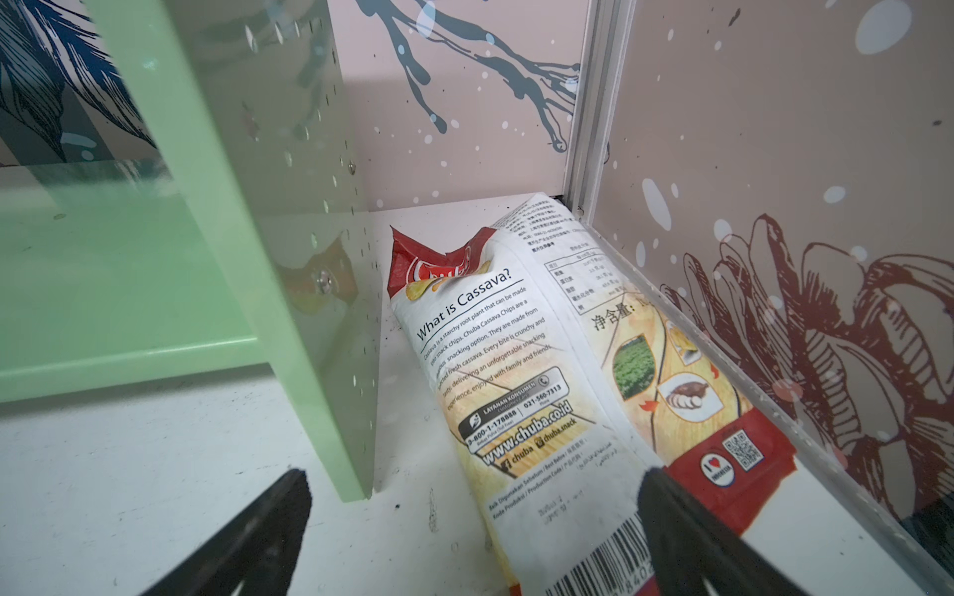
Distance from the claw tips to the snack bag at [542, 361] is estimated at 10.5 centimetres.
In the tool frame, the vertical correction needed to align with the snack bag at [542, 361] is 3.1 centimetres down.
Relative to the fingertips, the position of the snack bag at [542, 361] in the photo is higher.
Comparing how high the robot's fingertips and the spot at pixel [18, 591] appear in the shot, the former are higher.
